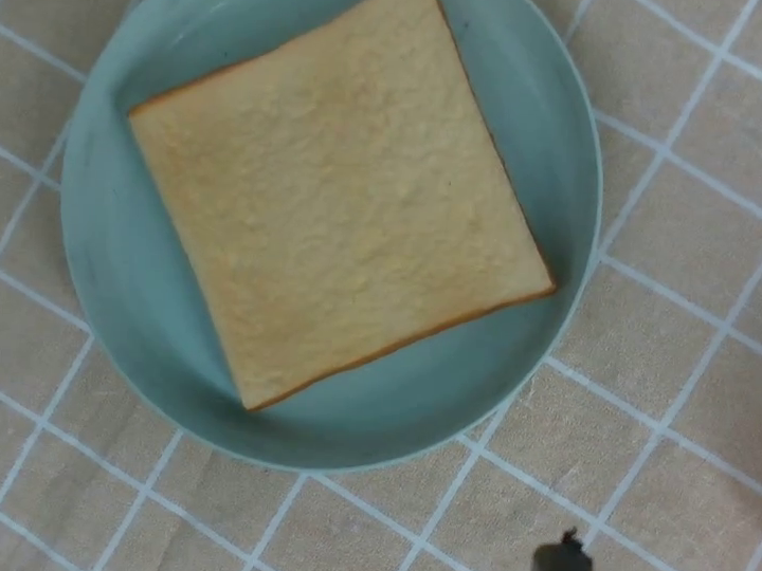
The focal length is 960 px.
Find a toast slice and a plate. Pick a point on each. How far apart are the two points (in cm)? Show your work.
Toast slice: at (325, 162), depth: about 32.1 cm
Plate: at (372, 416), depth: about 34.7 cm
Offset across the image: about 8.7 cm
Depth offset = 34.7 - 32.1 = 2.6 cm
Straight-line distance = sqrt(offset across the image^2 + depth offset^2) = sqrt(8.7^2 + 2.6^2) = 9.1 cm
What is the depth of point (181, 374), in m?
0.34
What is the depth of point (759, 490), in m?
0.33
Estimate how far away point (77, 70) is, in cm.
36.2
